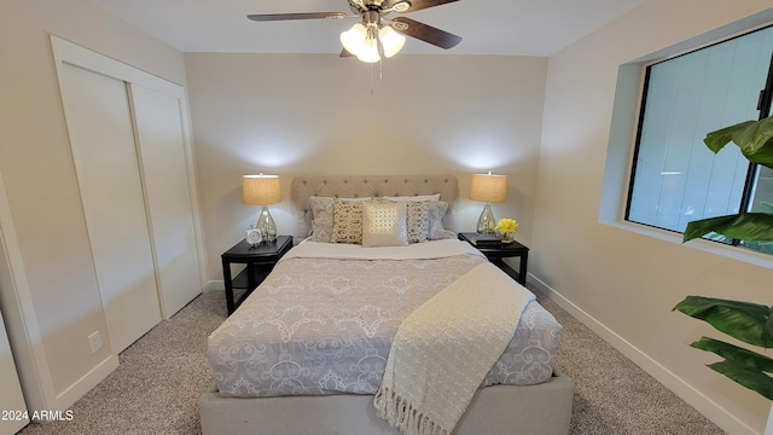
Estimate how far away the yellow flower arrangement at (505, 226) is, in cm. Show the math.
Edge pixels: (494, 227), (518, 227)
Physical span ≈ 22.8 cm
Span in the image = 518 - 494 = 24 px
Focal length ≈ 300 px
Depth = focal length * physical span / span in the image = 300 * 22.8 / 24 = 285.0 cm
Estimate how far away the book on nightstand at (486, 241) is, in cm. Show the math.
Edge pixels: (471, 240), (501, 240)
Physical span ≈ 29.4 cm
Span in the image = 501 - 471 = 30 px
Depth = focal length * physical span / span in the image = 300 * 29.4 / 30 = 294.0 cm
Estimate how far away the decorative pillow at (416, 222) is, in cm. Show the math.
Edge pixels: (417, 201), (417, 242)
Physical span ≈ 38.8 cm
Span in the image = 242 - 201 = 41 px
Depth = focal length * physical span / span in the image = 300 * 38.8 / 41 = 283.9 cm
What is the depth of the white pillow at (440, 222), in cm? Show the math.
Edge pixels: (441, 201), (441, 239)
Physical span ≈ 37.9 cm
Span in the image = 239 - 201 = 38 px
Depth = focal length * physical span / span in the image = 300 * 37.9 / 38 = 299.2 cm
